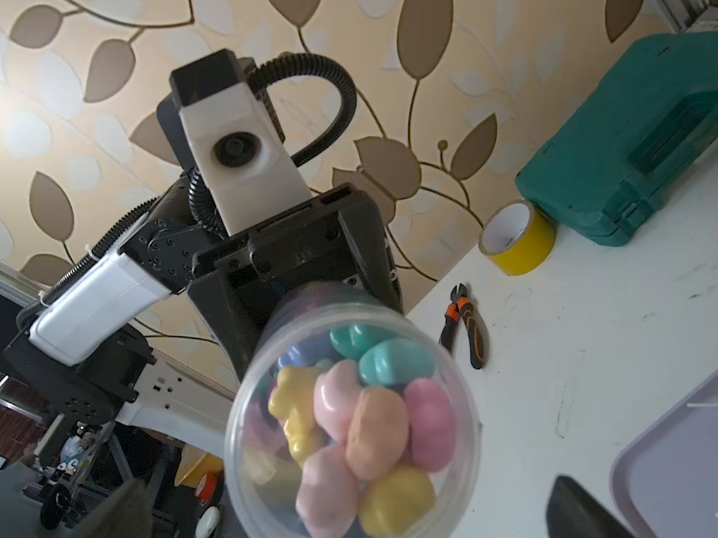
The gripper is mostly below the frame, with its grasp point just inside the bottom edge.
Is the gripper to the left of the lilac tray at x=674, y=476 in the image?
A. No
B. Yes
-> B
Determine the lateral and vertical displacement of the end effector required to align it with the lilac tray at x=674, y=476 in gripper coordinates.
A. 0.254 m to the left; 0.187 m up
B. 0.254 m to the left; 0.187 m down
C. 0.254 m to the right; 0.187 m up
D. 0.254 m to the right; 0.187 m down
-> D
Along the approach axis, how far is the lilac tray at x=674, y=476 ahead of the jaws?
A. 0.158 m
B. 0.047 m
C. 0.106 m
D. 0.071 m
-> A
